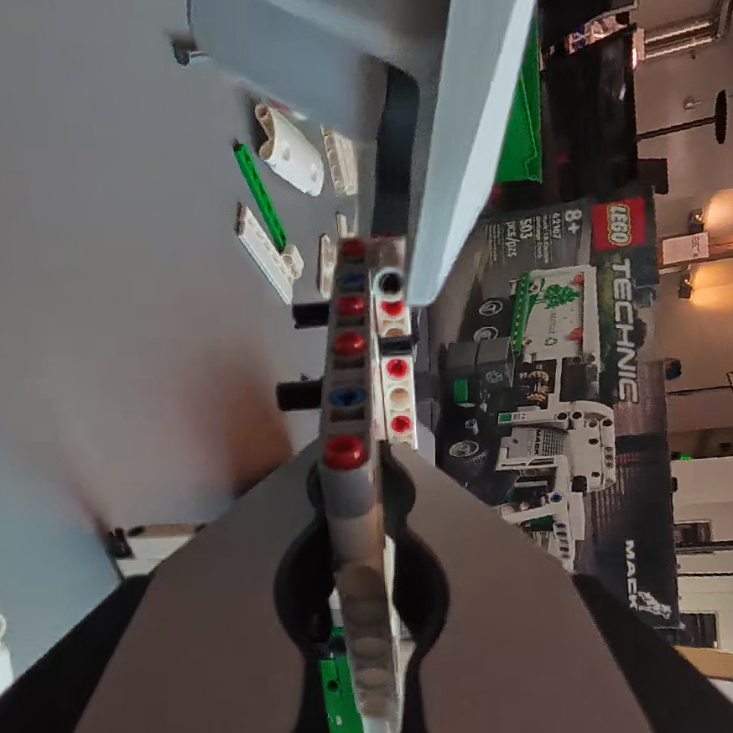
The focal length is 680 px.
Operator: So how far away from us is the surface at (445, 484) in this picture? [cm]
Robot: 11.4
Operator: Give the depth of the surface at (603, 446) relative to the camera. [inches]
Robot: 21.3
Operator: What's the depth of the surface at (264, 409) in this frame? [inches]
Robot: 12.5
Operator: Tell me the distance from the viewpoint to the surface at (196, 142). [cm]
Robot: 29.8
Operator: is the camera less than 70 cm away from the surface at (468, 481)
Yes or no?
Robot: yes
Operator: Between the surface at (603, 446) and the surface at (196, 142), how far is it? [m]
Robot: 0.386
